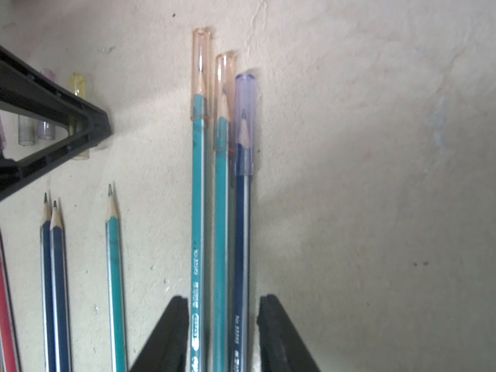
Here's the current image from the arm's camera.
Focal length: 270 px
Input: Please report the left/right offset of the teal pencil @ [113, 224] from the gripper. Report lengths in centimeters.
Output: Left by 6.5 cm.
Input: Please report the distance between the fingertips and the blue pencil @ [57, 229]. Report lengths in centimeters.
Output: Roughly 13.1 cm.
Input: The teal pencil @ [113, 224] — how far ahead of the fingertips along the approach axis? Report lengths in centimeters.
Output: Roughly 6.2 cm.
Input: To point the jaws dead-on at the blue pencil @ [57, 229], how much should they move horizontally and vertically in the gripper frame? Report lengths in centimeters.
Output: Left by 10.7 cm and down by 2.3 cm.
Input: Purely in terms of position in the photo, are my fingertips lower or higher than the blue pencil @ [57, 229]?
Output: Lower.
